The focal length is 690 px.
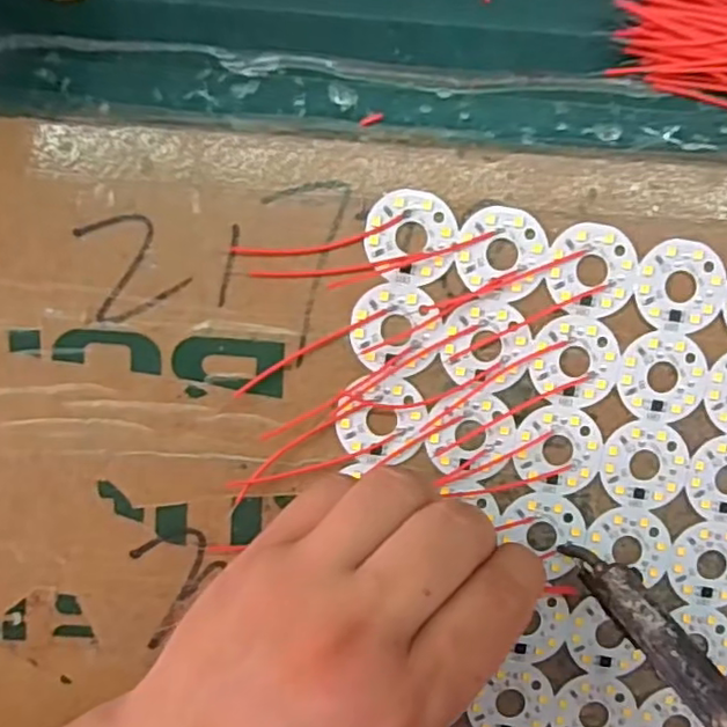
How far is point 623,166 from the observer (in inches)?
9.20

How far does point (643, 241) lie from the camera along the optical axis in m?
0.23

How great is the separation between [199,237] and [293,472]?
8.4 cm

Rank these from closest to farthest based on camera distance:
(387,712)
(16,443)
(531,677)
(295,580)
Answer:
(387,712), (295,580), (531,677), (16,443)

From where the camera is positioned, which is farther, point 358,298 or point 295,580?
point 358,298

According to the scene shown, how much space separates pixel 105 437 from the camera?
246 millimetres

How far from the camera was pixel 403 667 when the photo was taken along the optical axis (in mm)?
158

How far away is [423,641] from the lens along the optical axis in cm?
16.3

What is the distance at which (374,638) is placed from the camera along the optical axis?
160 mm

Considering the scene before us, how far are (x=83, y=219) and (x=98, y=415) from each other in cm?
6.4

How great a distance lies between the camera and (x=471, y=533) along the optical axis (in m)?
0.18

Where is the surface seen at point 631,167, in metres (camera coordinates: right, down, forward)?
(0.091, -0.065, 0.234)

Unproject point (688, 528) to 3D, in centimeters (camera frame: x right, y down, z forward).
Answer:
(11.4, 5.8, 22.4)

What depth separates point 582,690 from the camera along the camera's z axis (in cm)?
22.4

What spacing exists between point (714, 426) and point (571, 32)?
0.458 ft

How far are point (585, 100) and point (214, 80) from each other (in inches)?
4.85

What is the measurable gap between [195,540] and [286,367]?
0.07 meters

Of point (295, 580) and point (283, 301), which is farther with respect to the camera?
point (283, 301)

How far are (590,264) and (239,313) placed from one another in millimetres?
119

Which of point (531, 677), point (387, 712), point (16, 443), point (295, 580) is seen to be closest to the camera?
point (387, 712)

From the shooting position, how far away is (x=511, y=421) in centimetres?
23.1

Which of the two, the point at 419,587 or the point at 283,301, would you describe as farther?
the point at 283,301

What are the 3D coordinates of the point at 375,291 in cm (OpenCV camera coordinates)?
(0.5, -2.3, 23.8)
